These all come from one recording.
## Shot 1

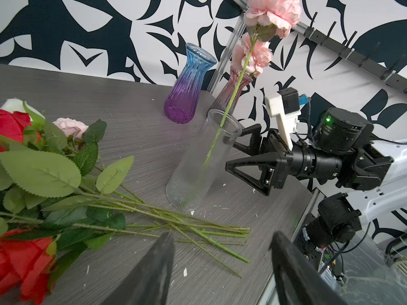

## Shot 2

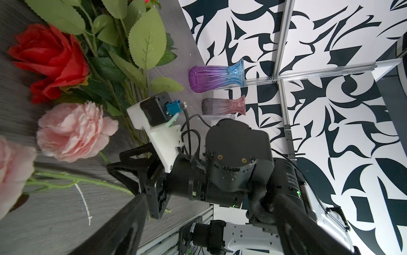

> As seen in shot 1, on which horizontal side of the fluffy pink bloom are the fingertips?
left
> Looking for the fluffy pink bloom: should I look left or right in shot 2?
left
